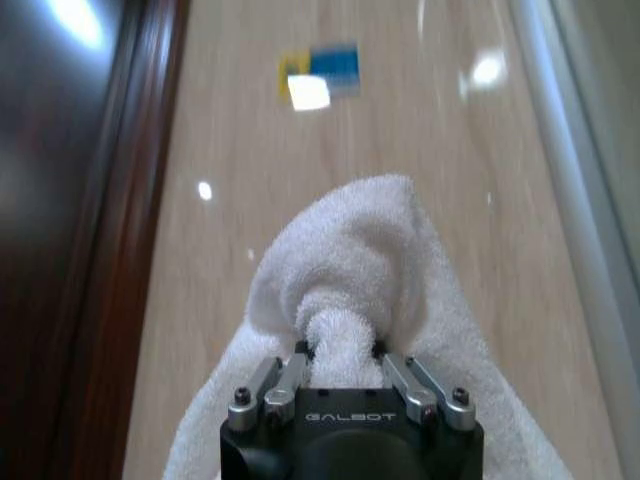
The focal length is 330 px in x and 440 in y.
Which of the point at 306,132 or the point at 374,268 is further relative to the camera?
the point at 306,132

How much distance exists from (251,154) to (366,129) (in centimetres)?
13.0

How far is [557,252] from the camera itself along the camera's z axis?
300 millimetres

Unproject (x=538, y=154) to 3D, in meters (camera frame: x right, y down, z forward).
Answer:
(0.220, -0.069, 0.329)

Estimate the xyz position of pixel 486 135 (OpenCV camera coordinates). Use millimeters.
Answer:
(172, -87, 341)

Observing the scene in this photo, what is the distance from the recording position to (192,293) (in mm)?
323

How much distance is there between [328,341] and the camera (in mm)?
174

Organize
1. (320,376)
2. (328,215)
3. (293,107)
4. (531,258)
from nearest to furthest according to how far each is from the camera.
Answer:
(320,376), (328,215), (531,258), (293,107)

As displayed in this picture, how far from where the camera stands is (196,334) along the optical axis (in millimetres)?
310

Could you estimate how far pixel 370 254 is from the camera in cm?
19.1

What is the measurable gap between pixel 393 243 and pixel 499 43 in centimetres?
29.9

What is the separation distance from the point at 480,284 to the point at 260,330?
20.7cm

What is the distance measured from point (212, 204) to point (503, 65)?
346 mm

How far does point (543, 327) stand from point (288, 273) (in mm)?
235

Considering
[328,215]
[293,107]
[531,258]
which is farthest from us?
[293,107]

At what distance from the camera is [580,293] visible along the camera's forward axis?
28.8cm

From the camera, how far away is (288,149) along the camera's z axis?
358 mm

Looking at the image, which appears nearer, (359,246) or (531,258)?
(359,246)

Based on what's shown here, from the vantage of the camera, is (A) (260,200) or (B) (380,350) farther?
(A) (260,200)

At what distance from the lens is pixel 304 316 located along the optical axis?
0.190 metres

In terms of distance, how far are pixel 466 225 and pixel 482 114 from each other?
10.3 cm

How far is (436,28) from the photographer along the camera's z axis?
1.275 feet

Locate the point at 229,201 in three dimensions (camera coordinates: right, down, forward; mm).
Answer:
(-102, -35, 348)
